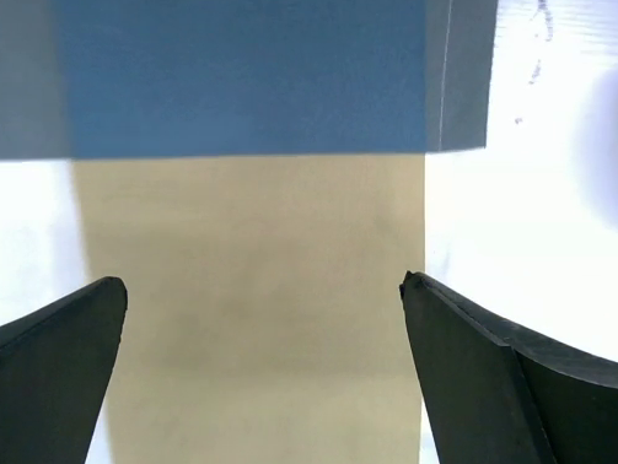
The camera's distance to point column 205, row 200 comes out to 9.7 in.
Measured in 3D, the distance from point column 458, row 377 to point column 296, row 462 is 8.1 in.
Seen from the camera, point column 107, row 265 lies at a depth of 10.0 in.
The range from the camera to point column 296, row 462 is 11.1 in.
Of point column 458, row 377 and point column 409, row 230, the camera is farther from point column 409, row 230.
In this image, the depth of point column 184, row 225 is roughly 9.9 in.
Point column 348, row 69 is at a depth of 9.1 in.
